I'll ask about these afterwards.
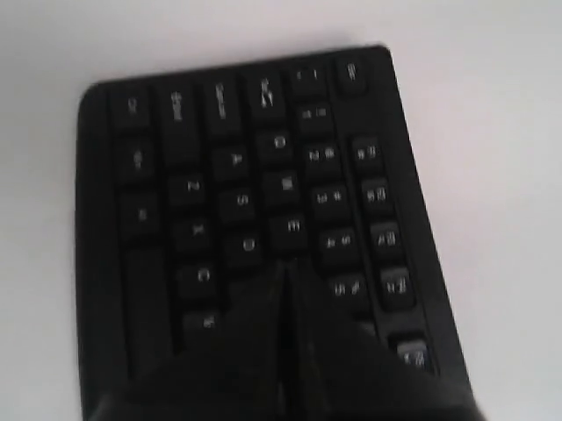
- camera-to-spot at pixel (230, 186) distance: 17.6 centimetres
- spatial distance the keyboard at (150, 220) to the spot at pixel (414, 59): 14.4 centimetres
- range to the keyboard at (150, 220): 17.3 centimetres
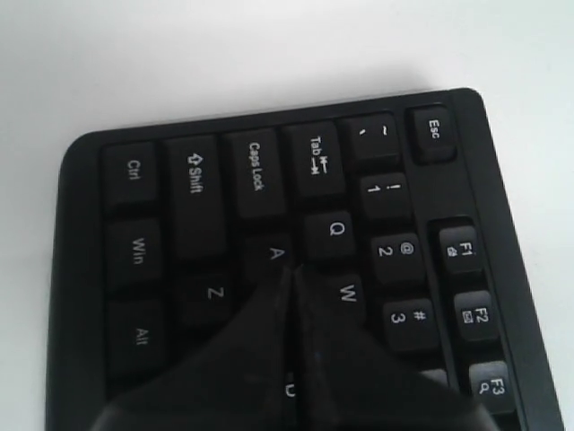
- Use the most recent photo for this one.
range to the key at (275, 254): 13.0 centimetres
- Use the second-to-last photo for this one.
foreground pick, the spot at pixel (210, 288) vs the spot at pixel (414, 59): the spot at pixel (210, 288)
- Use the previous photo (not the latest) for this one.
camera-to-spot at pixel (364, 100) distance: 18.6 centimetres
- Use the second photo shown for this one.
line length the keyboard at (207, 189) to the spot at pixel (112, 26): 7.9 centimetres
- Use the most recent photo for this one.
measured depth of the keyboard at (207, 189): 13.4 centimetres
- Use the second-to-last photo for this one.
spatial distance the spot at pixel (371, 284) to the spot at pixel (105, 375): 10.6 centimetres
